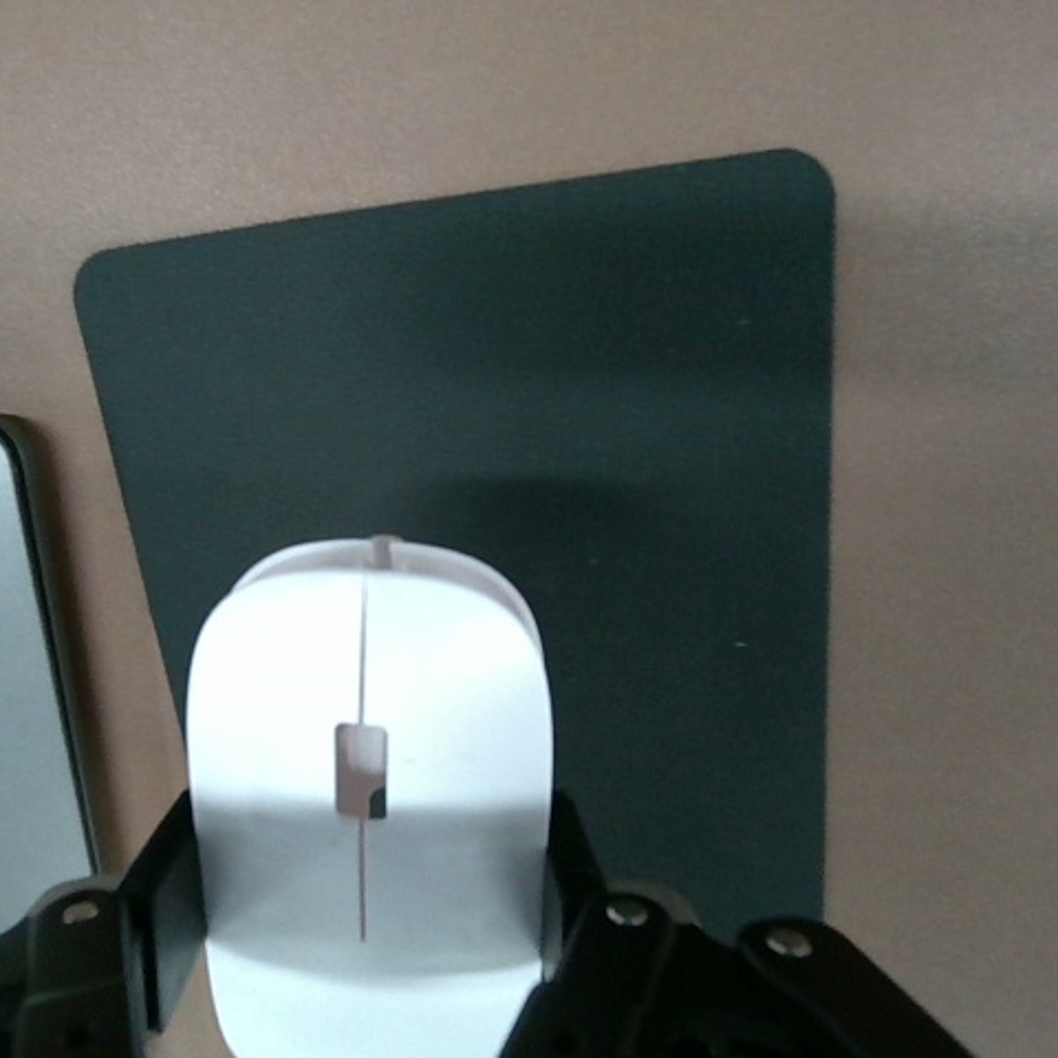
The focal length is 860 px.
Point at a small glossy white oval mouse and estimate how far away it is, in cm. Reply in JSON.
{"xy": [369, 717], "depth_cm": 12.2}
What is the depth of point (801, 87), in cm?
16.2
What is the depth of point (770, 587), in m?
0.193
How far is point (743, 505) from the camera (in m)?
0.187
